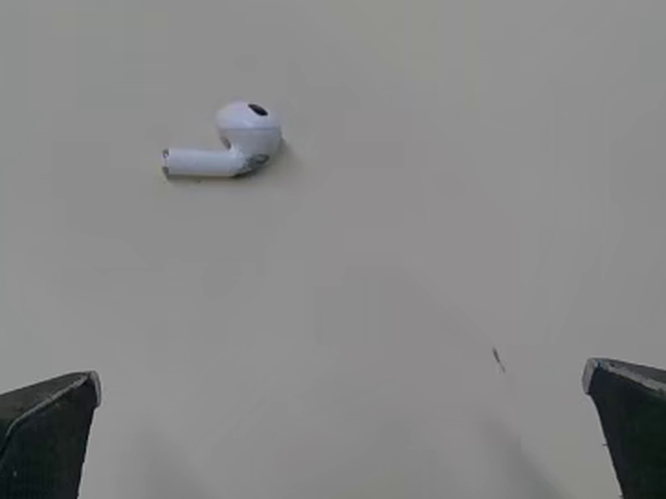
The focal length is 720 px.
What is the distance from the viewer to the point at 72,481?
8.8 cm

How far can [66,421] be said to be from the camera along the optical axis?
87mm

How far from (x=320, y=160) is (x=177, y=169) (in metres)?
0.036

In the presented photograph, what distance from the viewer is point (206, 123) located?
0.183m

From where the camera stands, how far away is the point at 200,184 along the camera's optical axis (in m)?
0.175

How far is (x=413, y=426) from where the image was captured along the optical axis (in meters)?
0.141

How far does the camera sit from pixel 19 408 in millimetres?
77

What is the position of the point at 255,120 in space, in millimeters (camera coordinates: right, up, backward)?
(-19, 31, -177)

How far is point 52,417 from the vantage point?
81 mm

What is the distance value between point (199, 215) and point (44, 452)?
0.323 feet

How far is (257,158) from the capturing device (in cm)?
17.9

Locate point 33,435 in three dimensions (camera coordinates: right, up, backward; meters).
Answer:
(-0.033, -0.020, -0.075)

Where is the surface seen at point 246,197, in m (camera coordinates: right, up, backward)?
(-0.021, 0.012, -0.175)

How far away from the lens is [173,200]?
17.2 cm
